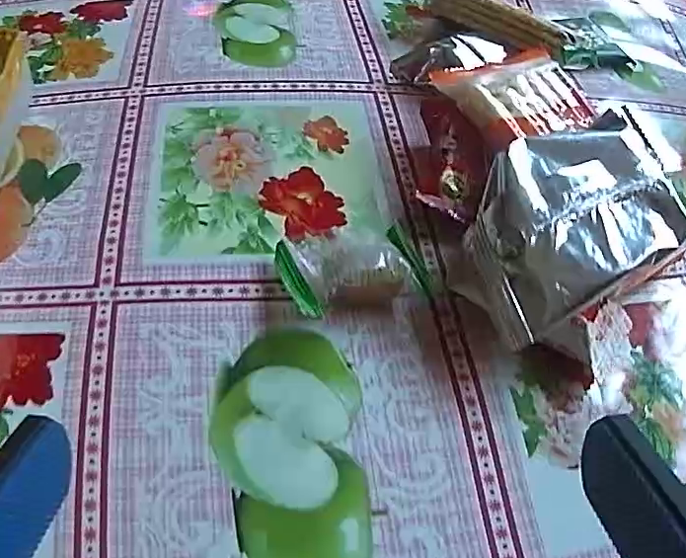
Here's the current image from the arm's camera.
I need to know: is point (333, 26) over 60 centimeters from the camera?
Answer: no
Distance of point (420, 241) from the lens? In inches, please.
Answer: About 9.5 inches from the camera.
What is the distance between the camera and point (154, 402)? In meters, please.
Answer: 0.185 meters.
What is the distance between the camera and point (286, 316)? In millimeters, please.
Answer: 212 millimeters or so.
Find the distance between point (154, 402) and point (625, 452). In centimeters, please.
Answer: Estimated: 14.3 centimeters.
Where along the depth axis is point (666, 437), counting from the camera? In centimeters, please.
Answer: Maybe 19.8 centimeters.
